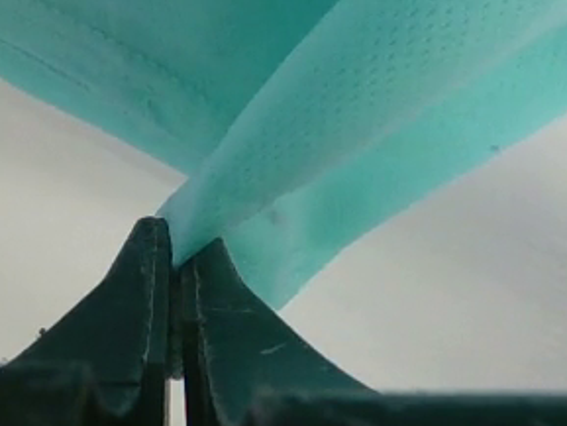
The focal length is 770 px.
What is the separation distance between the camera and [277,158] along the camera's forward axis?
0.13 metres

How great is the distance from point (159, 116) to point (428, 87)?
0.08 m

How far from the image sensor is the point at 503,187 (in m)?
0.19

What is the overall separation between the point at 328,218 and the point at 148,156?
0.159 ft

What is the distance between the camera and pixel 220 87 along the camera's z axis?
175 mm

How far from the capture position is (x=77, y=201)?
8.45 inches

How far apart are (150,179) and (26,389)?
0.17 m

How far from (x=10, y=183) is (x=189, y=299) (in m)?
0.13

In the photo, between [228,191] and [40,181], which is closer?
[228,191]

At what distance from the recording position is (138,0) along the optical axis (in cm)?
16.1

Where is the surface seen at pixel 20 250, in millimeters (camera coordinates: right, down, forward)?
(-85, 12, 240)

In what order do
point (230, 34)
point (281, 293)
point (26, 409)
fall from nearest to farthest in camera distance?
point (26, 409)
point (230, 34)
point (281, 293)

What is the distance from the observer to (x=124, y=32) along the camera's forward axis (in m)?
0.17

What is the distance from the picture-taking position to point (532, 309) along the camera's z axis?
0.23 metres

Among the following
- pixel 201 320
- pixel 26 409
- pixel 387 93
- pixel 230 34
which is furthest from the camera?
pixel 230 34

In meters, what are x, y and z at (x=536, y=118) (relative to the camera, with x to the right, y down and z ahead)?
(0.052, -0.020, 0.167)

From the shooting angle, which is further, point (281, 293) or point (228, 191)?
point (281, 293)

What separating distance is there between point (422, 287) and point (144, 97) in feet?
0.32

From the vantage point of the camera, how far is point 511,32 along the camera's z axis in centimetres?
11.8

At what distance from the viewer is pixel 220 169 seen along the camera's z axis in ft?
0.42

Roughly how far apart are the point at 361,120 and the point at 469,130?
0.05m

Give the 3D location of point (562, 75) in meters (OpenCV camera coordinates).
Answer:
(0.054, -0.027, 0.158)

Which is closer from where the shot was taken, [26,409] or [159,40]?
[26,409]
